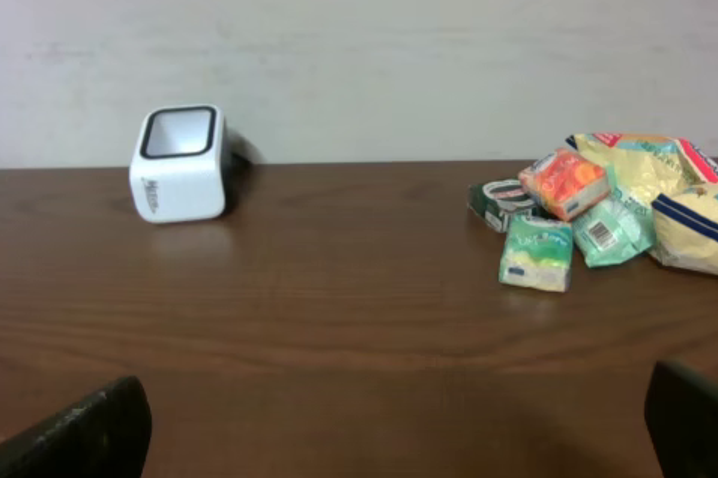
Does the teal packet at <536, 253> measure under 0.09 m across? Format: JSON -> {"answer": true}
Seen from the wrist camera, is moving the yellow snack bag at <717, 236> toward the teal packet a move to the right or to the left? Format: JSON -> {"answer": "left"}
